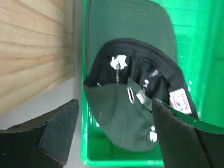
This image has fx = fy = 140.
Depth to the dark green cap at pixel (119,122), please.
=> Roughly 19.3 cm.
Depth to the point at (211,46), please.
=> Roughly 25.1 cm.
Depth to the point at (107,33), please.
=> Roughly 20.0 cm.
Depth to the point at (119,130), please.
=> Roughly 19.6 cm.
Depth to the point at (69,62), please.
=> Roughly 22.2 cm.
